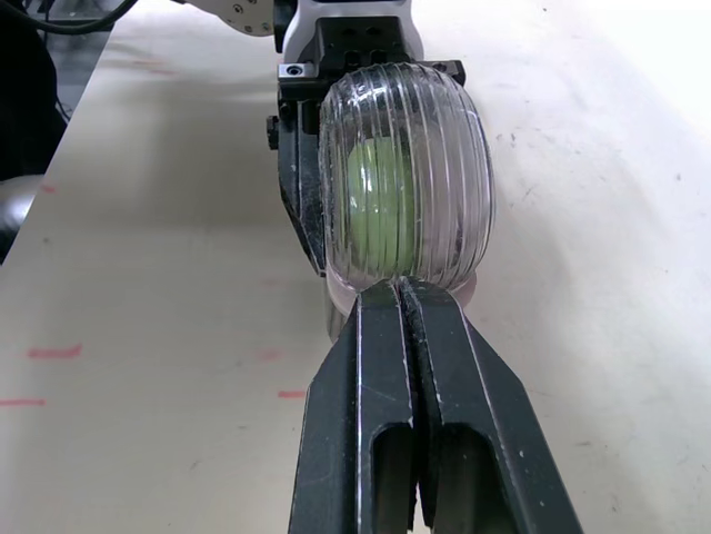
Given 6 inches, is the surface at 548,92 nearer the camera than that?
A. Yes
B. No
B
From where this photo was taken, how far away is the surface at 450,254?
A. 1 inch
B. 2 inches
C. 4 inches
C
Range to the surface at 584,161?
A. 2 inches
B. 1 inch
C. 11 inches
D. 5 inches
C
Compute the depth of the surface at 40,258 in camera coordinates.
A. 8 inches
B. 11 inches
A
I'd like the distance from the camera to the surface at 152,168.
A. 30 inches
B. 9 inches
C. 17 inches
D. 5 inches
B
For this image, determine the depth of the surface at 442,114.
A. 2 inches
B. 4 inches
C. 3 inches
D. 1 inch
B
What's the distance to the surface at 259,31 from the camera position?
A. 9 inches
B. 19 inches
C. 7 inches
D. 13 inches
A
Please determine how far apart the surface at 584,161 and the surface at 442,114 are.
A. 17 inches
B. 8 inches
B
